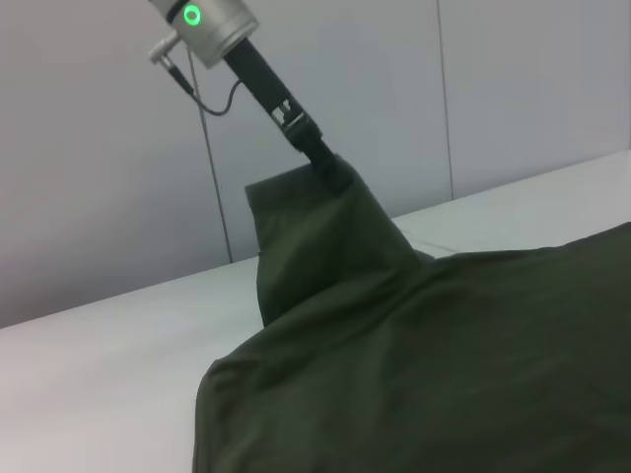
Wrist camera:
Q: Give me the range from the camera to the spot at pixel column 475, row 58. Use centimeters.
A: 96.9
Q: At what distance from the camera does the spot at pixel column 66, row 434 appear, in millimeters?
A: 456
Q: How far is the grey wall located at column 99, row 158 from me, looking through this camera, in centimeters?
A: 75.7
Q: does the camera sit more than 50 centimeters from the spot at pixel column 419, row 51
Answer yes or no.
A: yes
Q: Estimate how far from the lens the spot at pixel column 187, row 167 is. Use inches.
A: 31.8
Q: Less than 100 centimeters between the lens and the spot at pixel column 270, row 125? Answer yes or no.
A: yes
